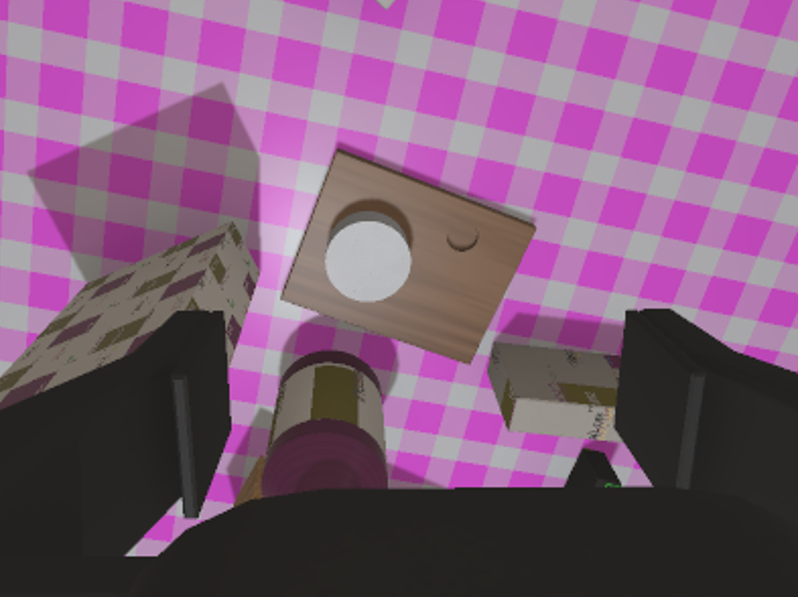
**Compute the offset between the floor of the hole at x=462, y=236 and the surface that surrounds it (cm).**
0.4

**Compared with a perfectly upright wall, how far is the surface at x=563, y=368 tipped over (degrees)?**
0

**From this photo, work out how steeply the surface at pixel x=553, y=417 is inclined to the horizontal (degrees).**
0

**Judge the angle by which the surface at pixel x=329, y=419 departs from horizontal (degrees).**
90

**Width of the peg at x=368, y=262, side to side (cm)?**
4.1

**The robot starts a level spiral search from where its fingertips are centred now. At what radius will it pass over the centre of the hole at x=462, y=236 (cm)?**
6.3

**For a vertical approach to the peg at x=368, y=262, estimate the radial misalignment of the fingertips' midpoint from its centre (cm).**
5.5

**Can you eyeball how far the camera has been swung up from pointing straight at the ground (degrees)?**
23

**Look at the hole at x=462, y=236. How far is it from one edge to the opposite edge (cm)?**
1.6

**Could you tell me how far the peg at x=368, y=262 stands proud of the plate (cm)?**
1.7

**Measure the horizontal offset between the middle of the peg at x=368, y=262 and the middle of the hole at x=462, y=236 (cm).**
4.8

